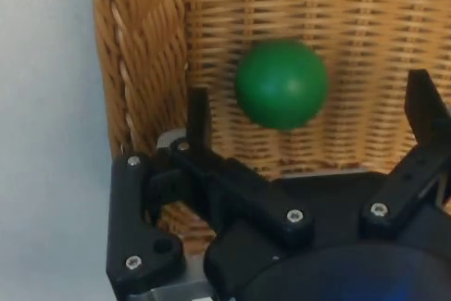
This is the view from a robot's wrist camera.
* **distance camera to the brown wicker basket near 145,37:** 24.1 centimetres
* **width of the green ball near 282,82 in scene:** 4.5 centimetres
